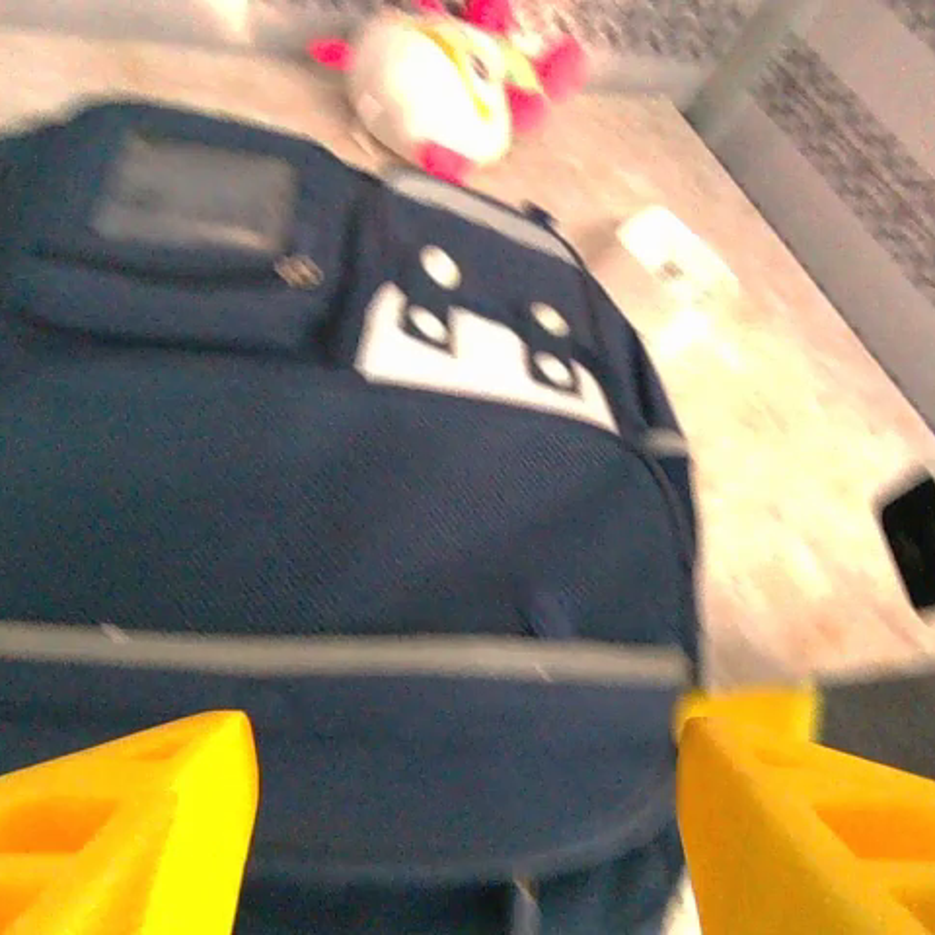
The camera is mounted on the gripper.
Query: What's the fingertip-to-target distance if the target is the backpack near column 279, row 487?
A) 6.5 inches
B) 3.2 inches
Result: A) 6.5 inches
